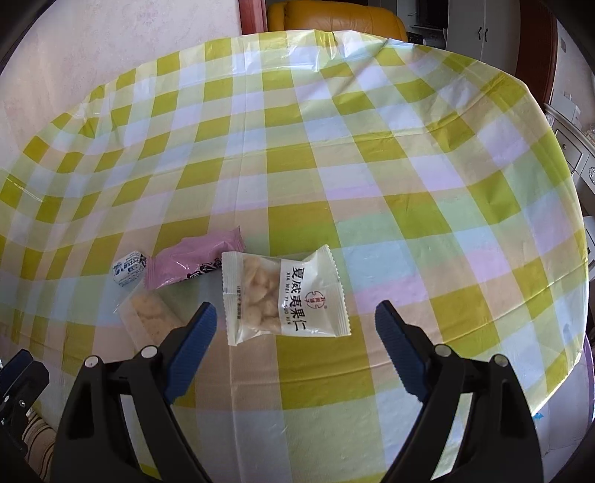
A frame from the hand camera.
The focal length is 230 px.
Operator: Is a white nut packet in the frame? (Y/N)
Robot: Y
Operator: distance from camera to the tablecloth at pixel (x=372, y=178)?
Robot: Approx. 228 millimetres
